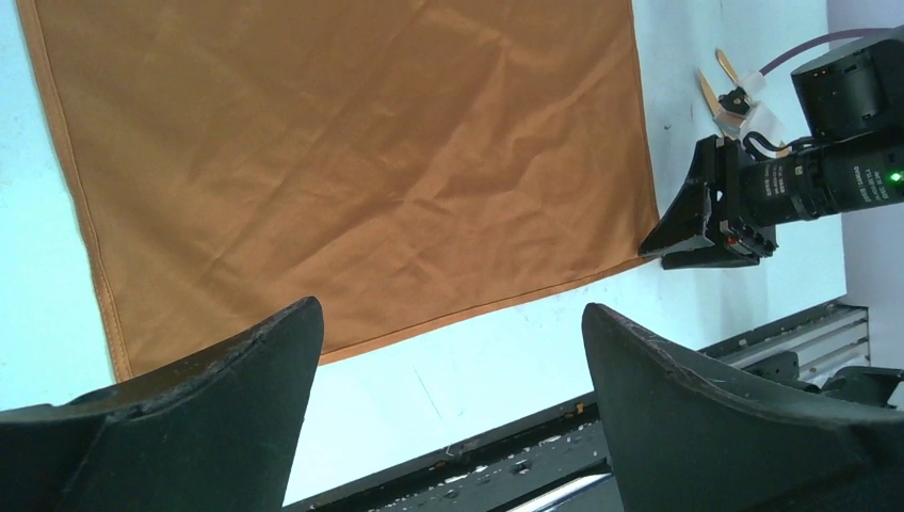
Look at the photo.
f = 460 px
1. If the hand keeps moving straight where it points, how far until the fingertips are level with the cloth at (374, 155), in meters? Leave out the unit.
0.20
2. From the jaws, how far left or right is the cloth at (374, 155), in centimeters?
left by 6
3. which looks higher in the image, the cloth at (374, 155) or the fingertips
the cloth at (374, 155)
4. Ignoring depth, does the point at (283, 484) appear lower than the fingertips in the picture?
yes
